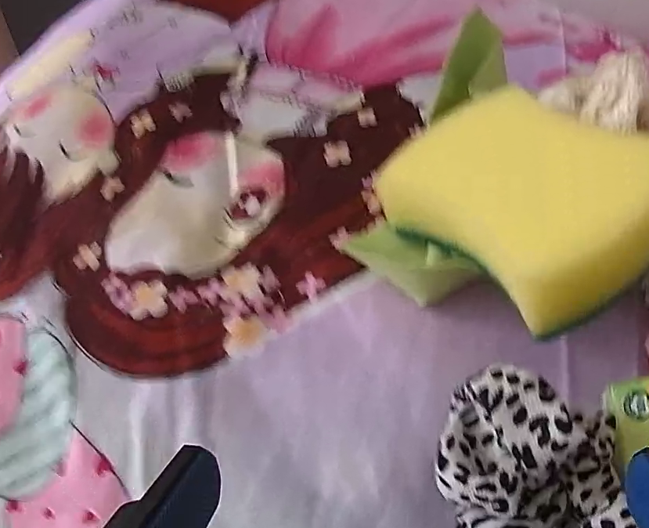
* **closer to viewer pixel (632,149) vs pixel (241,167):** Pixel (632,149).
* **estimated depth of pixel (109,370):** 17cm.
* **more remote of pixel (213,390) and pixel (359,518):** Pixel (213,390).
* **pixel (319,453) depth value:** 15cm.
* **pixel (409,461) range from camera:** 15cm.
